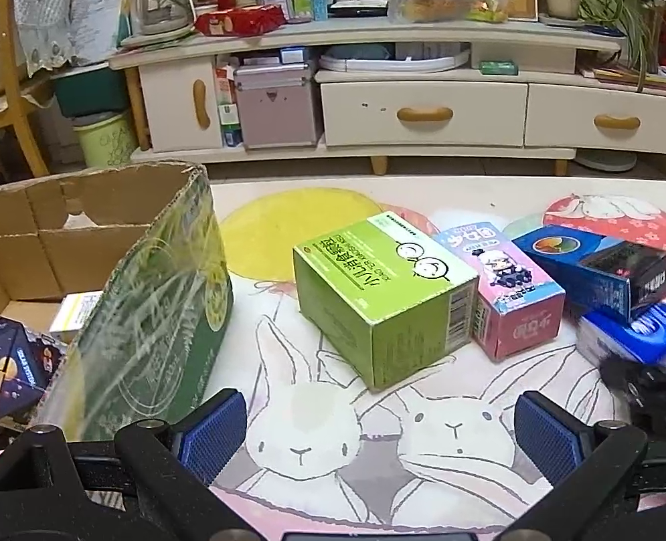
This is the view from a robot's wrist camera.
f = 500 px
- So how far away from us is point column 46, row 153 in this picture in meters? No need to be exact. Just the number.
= 1.63
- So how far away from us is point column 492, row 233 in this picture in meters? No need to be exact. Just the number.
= 0.29
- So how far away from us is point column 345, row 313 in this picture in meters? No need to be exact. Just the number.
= 0.25
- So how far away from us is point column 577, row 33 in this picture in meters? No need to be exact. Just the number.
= 1.03
